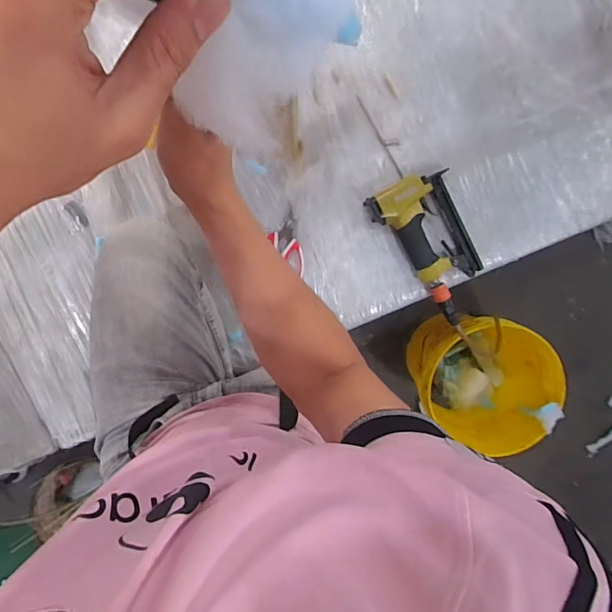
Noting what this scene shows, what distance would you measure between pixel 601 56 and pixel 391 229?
0.43m

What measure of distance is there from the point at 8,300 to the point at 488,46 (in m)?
0.89

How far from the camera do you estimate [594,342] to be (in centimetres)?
141.7

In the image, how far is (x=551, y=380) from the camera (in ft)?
3.83

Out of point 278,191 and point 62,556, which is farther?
point 278,191

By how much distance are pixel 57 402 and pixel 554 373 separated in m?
1.09

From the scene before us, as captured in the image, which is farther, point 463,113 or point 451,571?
point 463,113

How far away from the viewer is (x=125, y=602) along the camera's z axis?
22.7 cm

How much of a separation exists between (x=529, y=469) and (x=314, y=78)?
141.6 cm

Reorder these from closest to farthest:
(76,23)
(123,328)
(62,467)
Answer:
(76,23) → (123,328) → (62,467)

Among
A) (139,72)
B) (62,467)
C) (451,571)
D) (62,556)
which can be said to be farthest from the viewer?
(62,467)

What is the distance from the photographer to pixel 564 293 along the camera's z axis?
1.39 m

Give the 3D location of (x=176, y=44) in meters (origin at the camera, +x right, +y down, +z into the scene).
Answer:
(-0.048, -0.096, 0.172)

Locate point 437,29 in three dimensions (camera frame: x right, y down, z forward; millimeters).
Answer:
(207, -435, 736)

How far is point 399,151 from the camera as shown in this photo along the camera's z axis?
2.557ft

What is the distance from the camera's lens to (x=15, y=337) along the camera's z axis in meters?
0.81

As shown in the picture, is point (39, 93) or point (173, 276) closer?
point (39, 93)

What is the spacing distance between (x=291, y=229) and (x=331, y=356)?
42.2 centimetres

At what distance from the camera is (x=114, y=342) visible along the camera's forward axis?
2.006 feet

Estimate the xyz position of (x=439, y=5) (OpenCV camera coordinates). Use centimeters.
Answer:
(20.9, -47.2, 73.5)

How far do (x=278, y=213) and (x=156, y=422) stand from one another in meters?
0.39

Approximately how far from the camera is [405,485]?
0.860ft

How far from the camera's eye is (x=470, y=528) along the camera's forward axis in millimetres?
231
